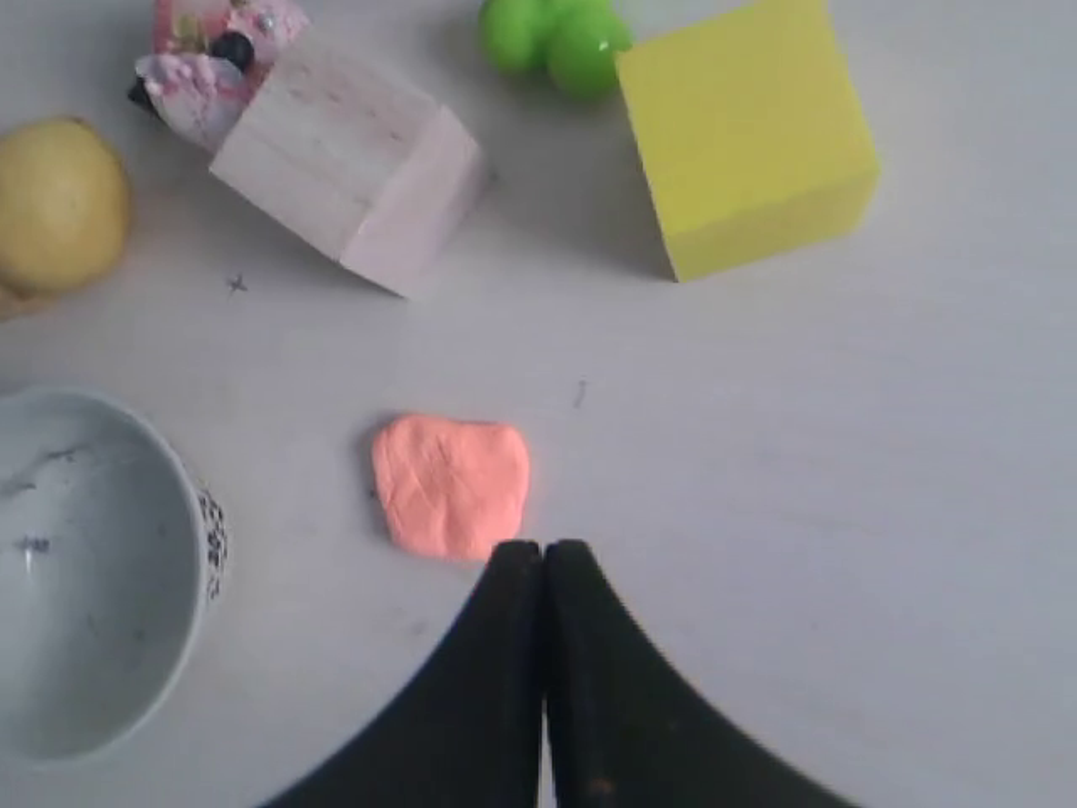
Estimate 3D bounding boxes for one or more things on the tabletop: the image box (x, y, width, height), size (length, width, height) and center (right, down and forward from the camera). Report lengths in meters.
- pale pink block: [210, 27, 281, 271]; [0.063, 0.060, 0.063]; [-0.062, -0.083, 0.299] m

